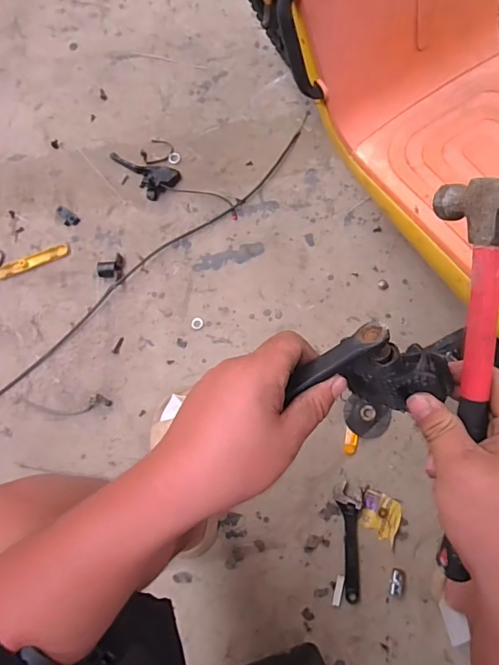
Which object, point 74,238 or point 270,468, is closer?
point 270,468

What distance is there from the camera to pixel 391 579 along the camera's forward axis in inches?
29.68

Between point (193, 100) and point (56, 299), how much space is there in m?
0.538

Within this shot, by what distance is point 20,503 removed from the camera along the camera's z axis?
13.87 inches

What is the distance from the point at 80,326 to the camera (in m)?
0.942

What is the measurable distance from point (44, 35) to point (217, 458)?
1.289m

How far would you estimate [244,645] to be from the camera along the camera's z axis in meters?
0.766

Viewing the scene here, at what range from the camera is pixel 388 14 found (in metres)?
0.560

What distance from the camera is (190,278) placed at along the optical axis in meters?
0.949

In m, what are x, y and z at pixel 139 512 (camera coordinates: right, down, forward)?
(-0.059, 0.101, 0.257)

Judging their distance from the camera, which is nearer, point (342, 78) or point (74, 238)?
point (342, 78)

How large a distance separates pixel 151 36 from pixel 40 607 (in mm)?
1227

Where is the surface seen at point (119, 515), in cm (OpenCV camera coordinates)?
(-7.1, 10.2, 25.9)

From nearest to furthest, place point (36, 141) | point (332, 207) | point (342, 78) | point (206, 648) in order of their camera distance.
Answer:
point (342, 78), point (206, 648), point (332, 207), point (36, 141)

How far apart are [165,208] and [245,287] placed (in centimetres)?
24.8

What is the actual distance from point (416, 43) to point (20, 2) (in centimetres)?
106.6

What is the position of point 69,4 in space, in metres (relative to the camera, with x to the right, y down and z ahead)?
(-0.426, -0.791, 1.183)

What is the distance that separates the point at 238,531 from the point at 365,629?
27.9 centimetres

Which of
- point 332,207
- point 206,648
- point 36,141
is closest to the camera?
point 206,648

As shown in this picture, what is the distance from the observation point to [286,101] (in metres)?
1.039

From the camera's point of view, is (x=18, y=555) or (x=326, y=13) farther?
(x=326, y=13)

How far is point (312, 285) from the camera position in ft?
3.012

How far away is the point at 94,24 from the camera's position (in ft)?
3.810
